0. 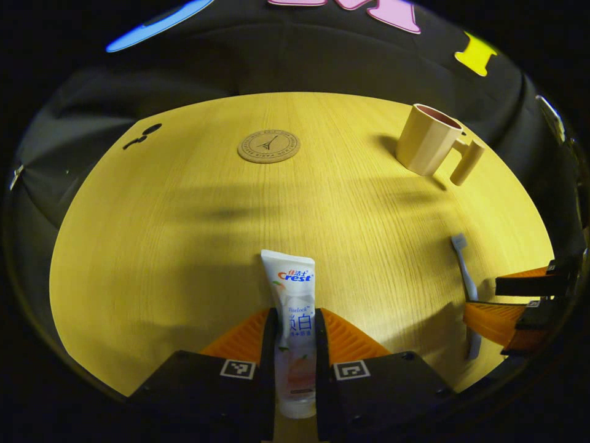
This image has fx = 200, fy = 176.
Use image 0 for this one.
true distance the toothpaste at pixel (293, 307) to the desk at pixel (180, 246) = 13.3 cm
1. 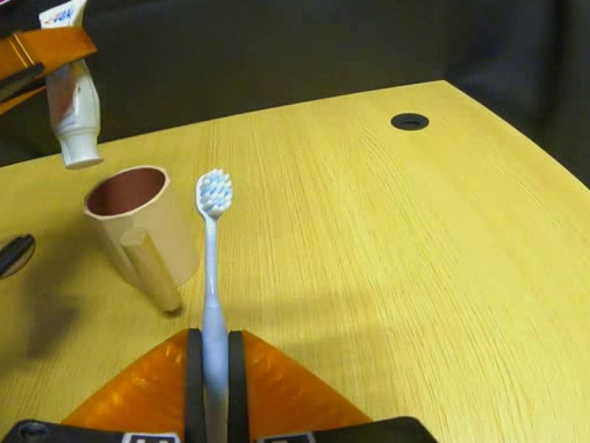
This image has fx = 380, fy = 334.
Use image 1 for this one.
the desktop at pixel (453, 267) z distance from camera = 28.1 cm
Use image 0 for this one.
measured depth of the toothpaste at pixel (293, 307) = 12.1 cm
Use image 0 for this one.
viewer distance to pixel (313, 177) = 23.2 cm
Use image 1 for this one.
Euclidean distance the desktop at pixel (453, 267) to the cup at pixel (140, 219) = 24.6 cm
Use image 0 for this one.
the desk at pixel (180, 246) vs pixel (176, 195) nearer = the desk at pixel (180, 246)
